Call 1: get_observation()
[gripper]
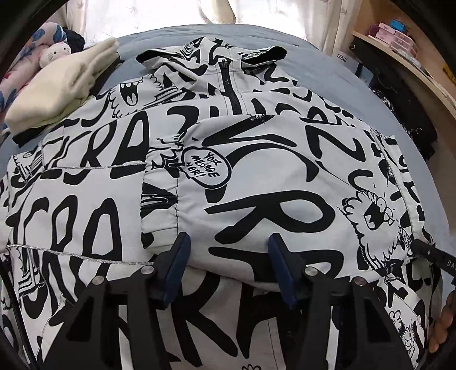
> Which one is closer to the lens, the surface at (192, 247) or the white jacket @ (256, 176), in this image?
the surface at (192, 247)
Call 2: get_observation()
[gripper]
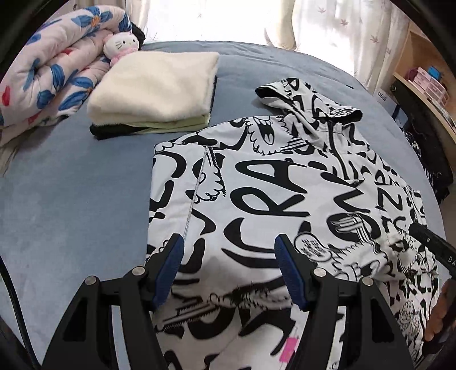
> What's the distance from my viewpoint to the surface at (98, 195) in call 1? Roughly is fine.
13 centimetres
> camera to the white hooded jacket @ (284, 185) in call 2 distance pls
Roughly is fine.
24 centimetres
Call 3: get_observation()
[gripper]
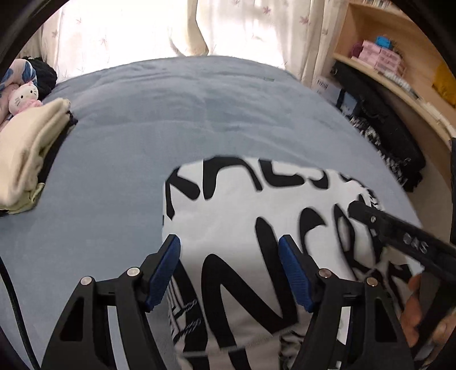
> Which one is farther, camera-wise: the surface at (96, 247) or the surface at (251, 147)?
the surface at (251, 147)
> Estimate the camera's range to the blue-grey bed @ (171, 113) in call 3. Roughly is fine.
32 centimetres
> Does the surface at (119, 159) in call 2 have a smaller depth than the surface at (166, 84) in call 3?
yes
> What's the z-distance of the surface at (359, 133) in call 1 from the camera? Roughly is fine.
22 centimetres
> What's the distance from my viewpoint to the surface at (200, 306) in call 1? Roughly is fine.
10 centimetres
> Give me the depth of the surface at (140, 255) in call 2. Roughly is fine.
19 centimetres
